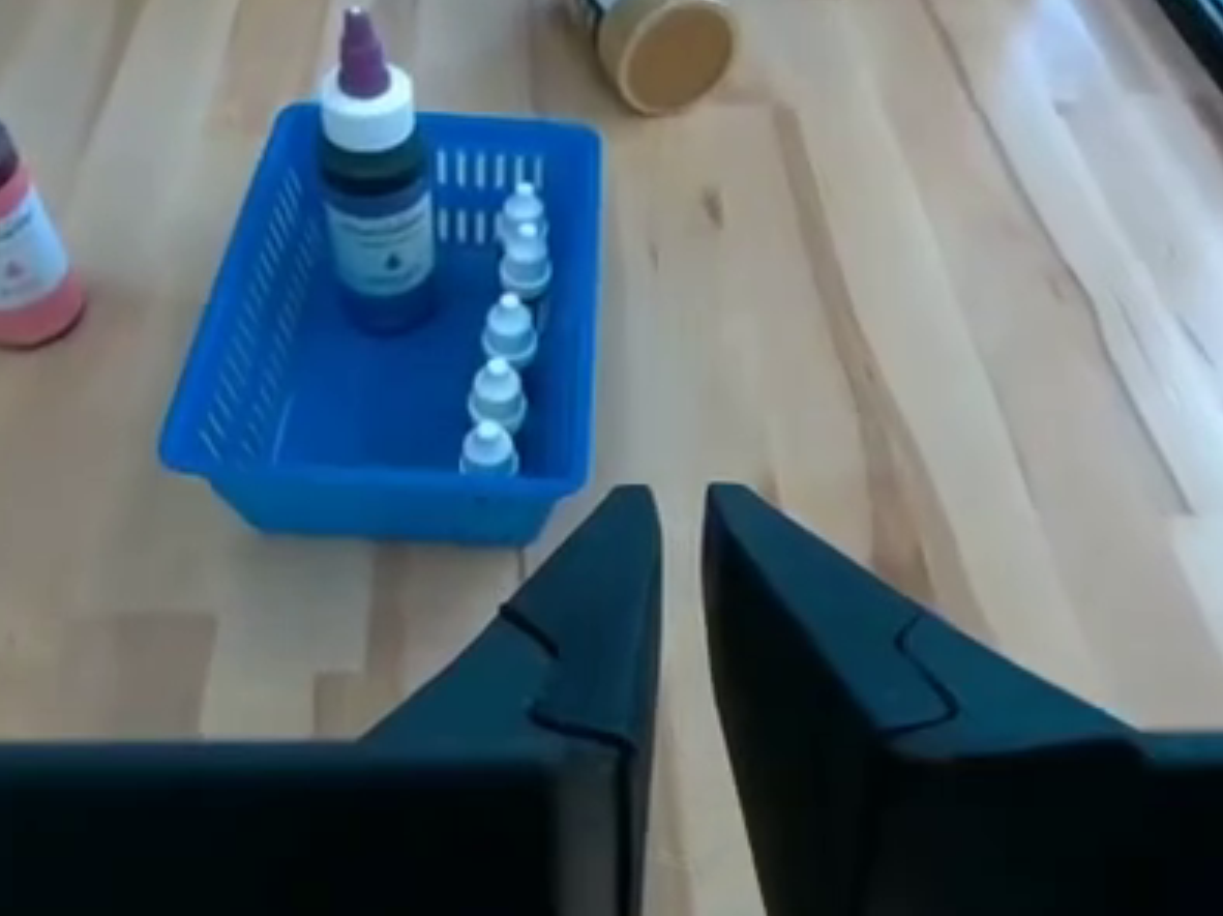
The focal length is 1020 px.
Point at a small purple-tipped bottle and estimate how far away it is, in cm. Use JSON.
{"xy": [370, 144], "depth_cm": 30.1}
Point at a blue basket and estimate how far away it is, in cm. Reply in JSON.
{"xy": [315, 423], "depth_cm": 33.8}
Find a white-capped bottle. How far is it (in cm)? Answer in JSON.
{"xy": [488, 454], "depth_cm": 28.8}
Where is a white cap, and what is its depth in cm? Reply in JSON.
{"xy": [495, 389], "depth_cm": 30.1}
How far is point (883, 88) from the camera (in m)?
0.489
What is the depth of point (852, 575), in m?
0.083
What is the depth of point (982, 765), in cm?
4.8
